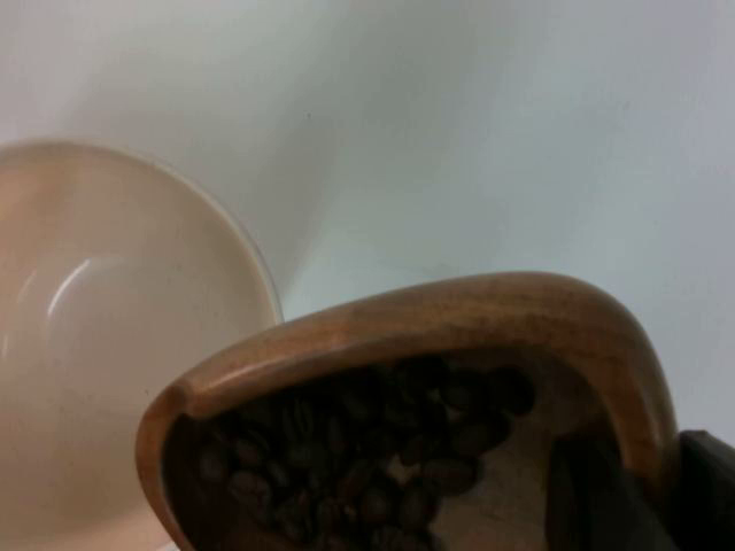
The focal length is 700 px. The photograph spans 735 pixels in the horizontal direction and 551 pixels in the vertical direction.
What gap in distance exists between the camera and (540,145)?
395 mm

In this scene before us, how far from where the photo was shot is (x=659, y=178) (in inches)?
15.37

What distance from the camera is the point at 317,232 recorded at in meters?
0.42

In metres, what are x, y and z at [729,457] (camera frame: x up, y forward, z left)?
(-0.024, 0.106, -0.055)

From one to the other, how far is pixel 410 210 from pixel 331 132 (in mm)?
65

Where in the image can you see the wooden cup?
(414, 389)

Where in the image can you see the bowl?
(103, 343)

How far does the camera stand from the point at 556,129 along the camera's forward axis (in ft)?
1.29

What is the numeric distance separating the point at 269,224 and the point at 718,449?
337mm

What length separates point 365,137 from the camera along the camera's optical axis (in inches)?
16.00

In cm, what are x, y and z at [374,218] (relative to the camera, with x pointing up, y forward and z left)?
(4.6, 41.2, -0.5)

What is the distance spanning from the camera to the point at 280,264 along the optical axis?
0.42 m

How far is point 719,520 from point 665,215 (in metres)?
0.32

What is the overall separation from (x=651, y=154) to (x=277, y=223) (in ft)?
0.71

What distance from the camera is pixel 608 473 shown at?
0.10 m

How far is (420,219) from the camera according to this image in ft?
1.34
